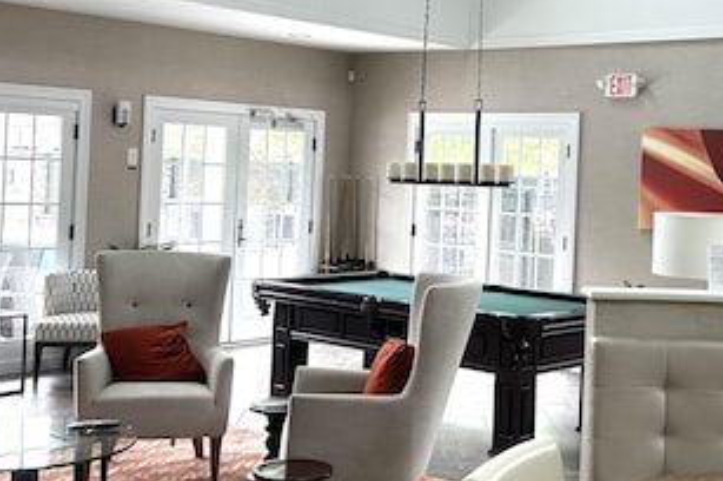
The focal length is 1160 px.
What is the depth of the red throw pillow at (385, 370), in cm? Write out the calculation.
Edge pixels: (401, 339), (381, 396)
Real size: about 24.7 cm
Apparent size = sqrt((401 - 381)^2 + (396 - 339)^2) = 60 px
Depth = focal length * real size / apparent size = 1160 * 24.7 / 60 = 477.5 cm
